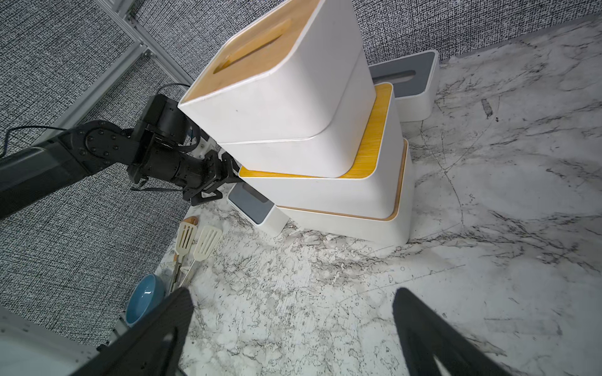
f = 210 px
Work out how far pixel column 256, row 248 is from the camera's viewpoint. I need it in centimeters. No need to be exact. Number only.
50
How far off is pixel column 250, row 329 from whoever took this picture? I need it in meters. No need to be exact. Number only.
0.40
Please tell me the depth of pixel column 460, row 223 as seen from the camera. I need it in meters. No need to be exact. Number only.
0.31
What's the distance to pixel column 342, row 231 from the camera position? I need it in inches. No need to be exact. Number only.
14
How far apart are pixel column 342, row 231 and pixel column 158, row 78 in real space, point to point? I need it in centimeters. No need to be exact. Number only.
81
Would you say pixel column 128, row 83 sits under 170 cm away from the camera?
Yes
